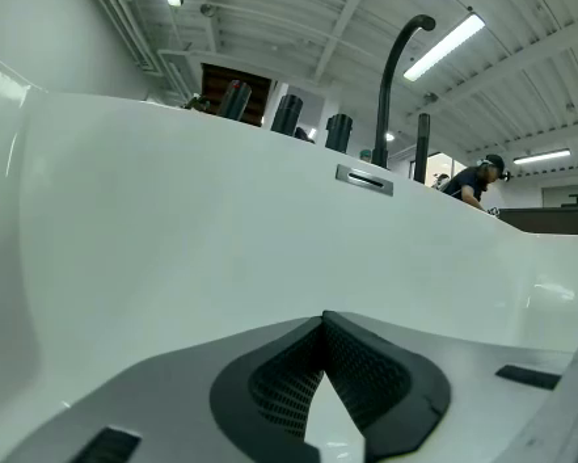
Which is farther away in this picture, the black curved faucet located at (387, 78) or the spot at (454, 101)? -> I'd go with the spot at (454, 101).
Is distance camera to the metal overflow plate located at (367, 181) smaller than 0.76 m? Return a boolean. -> True
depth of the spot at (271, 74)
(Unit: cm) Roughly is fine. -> Depth: 270 cm.
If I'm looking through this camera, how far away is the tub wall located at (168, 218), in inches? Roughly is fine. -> Roughly 10 in from the viewpoint.
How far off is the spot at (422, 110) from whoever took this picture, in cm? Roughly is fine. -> The spot at (422, 110) sits about 264 cm away.
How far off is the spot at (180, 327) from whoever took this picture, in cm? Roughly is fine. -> 26 cm or so.
